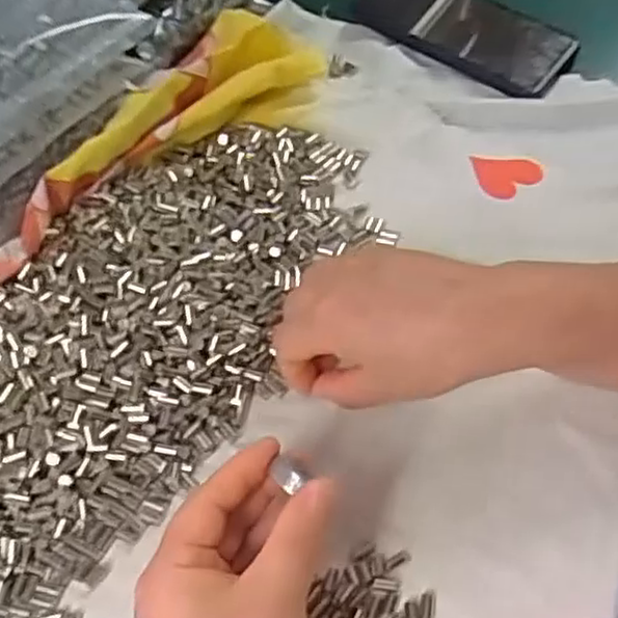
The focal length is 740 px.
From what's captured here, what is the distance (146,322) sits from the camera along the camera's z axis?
39.8 cm

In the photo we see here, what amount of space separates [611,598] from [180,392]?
0.757ft

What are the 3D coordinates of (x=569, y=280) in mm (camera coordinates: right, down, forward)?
(117, -12, 329)

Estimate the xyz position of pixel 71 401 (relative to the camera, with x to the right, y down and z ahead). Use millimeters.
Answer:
(-120, 47, 377)

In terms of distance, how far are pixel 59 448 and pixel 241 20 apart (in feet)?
1.047

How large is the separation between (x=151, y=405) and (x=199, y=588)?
0.131 meters

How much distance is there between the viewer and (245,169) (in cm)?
48.3

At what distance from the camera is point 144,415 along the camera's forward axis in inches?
14.81

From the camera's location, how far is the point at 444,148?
1.654ft

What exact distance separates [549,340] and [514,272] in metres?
0.035

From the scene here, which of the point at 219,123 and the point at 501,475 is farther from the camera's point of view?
the point at 219,123

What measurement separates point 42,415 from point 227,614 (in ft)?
0.542

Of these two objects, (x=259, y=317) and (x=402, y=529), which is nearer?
(x=402, y=529)

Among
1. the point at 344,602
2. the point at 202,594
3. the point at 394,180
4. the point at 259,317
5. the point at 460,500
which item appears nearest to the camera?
the point at 202,594

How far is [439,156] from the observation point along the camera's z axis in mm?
502

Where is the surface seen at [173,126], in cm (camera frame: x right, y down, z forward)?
(-8.6, -11.7, 49.2)

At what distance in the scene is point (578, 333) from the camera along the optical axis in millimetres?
320

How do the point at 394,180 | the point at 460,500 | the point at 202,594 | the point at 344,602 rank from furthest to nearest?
1. the point at 394,180
2. the point at 460,500
3. the point at 344,602
4. the point at 202,594

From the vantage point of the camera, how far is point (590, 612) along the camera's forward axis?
1.046ft

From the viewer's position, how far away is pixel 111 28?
0.448m

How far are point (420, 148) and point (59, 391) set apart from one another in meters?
0.282

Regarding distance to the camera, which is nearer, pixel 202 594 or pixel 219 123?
pixel 202 594

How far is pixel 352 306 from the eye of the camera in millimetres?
333
